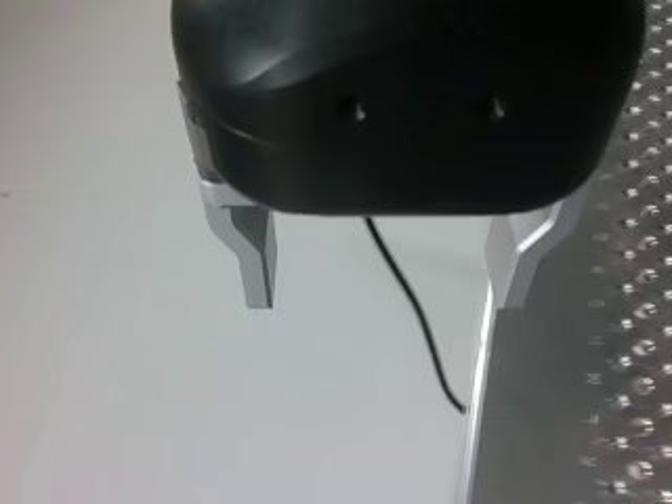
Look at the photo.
Prompt: Can you tell how far the point at (635, 234) is from the camera?
Response: Its depth is about 0.343 m.

Prompt: how far is it the point at (658, 232) to the point at (635, 234)
Response: Looks like 0.012 m.

Prompt: Is it the point at (515, 404) or the point at (658, 80) that's closer to the camera?
Response: The closer one is the point at (515, 404).

Prompt: depth from camera for the point at (658, 232)
Response: 0.343 m.

